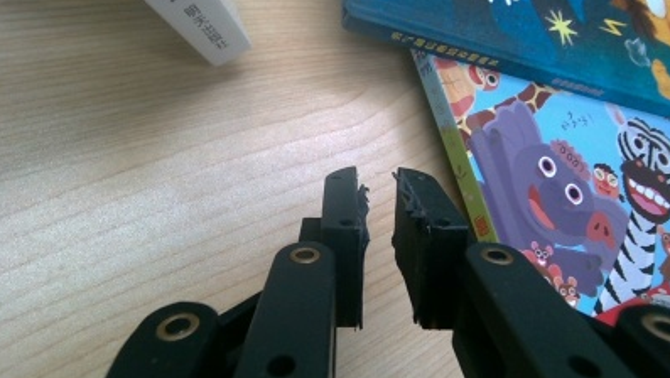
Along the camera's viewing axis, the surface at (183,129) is 12.6cm out.
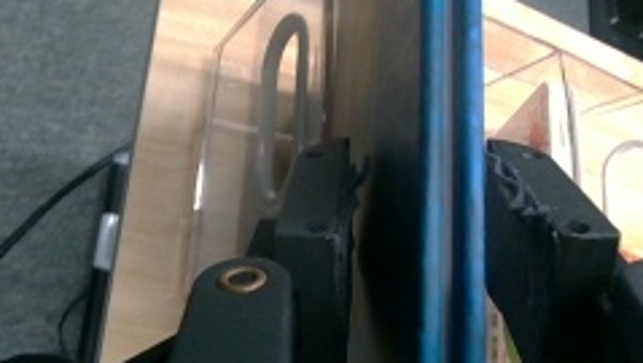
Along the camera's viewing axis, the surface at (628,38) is 175.8cm out.
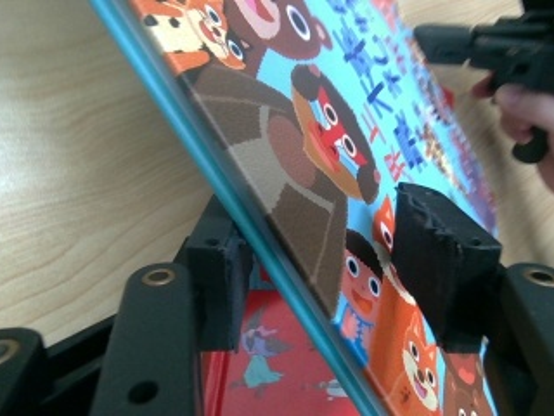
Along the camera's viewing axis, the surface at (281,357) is 19.7cm out.
